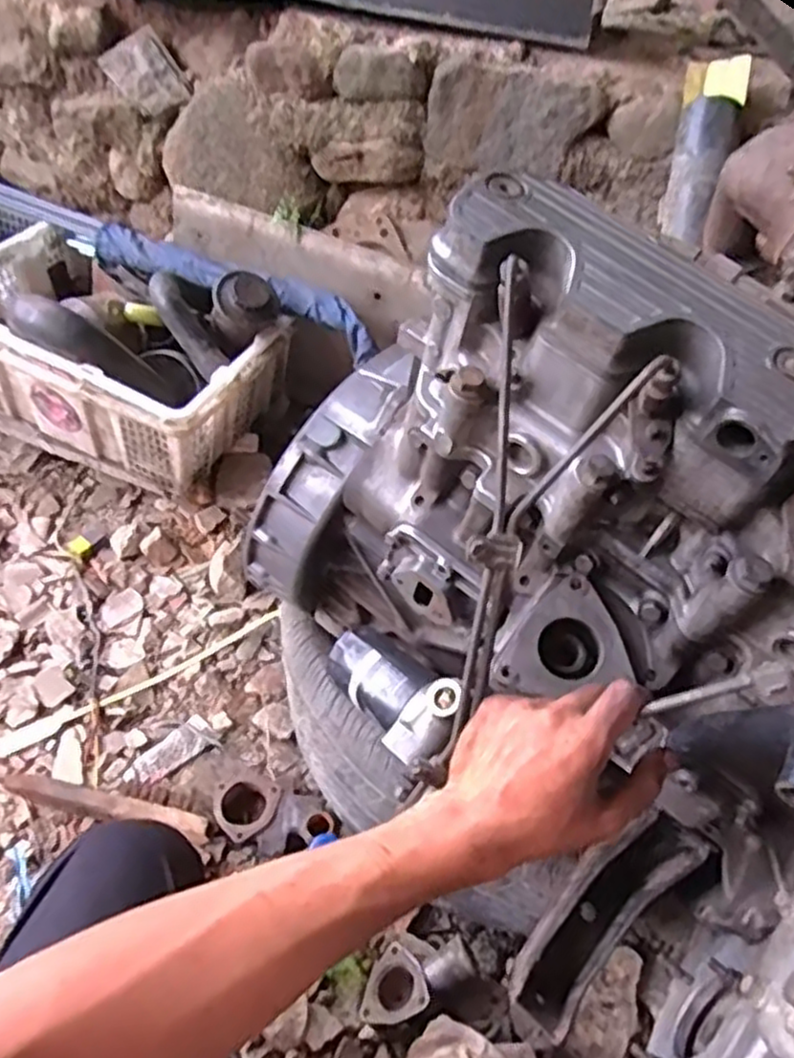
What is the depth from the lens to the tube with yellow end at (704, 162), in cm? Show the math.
Opposite edges: (724, 59), (686, 246)
Physical size parallel to the image plane ≈ 24.4 cm
Size in the image = √((724 − 686)² + (246 − 59)²) = 191 px
Focal length ≈ 730 px
Depth = focal length × physical size / size in the image = 730 × 24.4 / 191 = 93.3 cm
